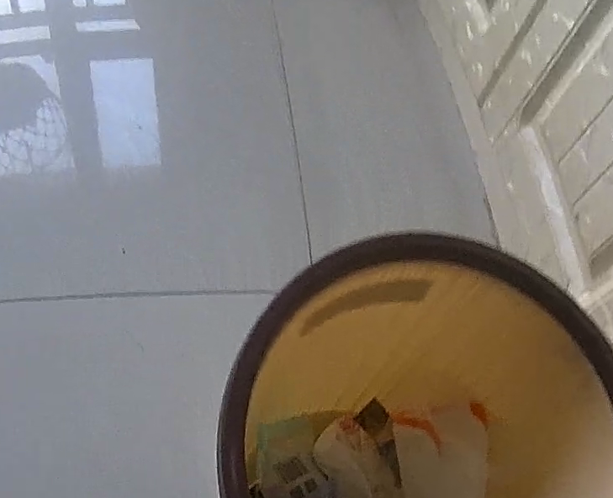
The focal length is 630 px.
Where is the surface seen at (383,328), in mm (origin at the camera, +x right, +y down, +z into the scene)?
(52, 53, 421)

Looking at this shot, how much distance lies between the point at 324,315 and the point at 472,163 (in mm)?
466

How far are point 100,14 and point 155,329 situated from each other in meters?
0.485

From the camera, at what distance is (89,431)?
51.1cm

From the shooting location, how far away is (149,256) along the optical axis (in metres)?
0.612

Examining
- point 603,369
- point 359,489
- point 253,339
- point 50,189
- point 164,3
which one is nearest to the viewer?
point 253,339

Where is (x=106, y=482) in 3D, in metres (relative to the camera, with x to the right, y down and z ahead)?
(-0.172, 0.195, 0.491)

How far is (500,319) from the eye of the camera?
15.32 inches

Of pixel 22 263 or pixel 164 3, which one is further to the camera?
pixel 164 3

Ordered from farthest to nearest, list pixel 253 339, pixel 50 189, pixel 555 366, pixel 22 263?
pixel 50 189, pixel 22 263, pixel 555 366, pixel 253 339

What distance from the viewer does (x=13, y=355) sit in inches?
20.97

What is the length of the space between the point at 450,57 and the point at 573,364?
56.0cm

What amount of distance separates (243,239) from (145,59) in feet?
0.973

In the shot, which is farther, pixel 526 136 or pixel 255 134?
pixel 255 134

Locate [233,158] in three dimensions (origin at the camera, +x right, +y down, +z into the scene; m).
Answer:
(-0.078, -0.103, 0.696)

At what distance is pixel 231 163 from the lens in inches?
27.22

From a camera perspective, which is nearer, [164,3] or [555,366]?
[555,366]

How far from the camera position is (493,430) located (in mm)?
444

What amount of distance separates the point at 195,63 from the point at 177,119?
4.00 inches

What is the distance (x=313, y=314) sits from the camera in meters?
0.351

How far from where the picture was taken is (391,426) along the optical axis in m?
0.473

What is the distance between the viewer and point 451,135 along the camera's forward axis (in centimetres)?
78.4

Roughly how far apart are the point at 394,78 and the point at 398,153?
0.136 meters
